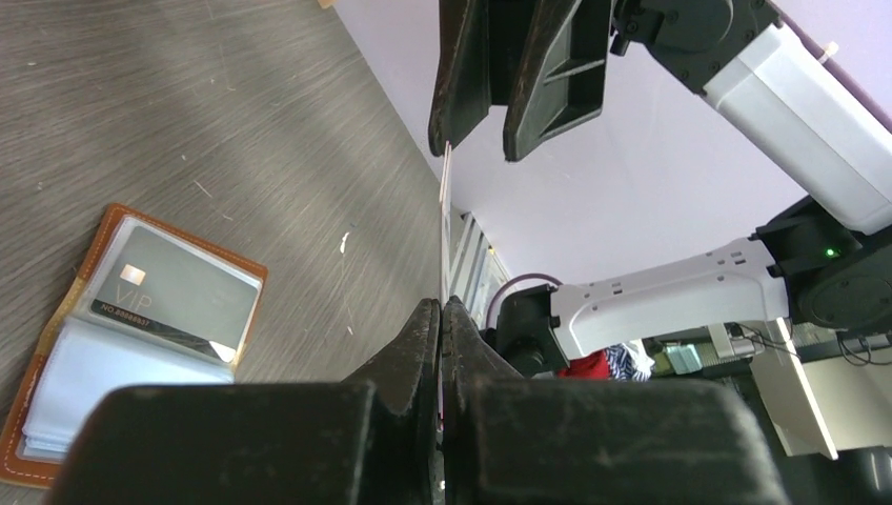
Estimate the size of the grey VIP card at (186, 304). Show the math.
True span ≈ 8.4 cm
Edges: (112, 266), (243, 334)
Apparent span = √((243 − 112)² + (334 − 266)²) = 148 px
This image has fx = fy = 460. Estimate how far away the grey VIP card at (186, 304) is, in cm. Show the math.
Distance from the camera = focal length × true span / apparent span = 460 × 8.4 / 148 = 26.1 cm
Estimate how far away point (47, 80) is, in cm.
26.1
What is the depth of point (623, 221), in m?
0.731
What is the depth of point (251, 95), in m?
0.407
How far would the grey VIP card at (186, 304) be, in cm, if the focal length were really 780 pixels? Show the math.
Distance from the camera = focal length × true span / apparent span = 780 × 8.4 / 148 = 44.3 cm
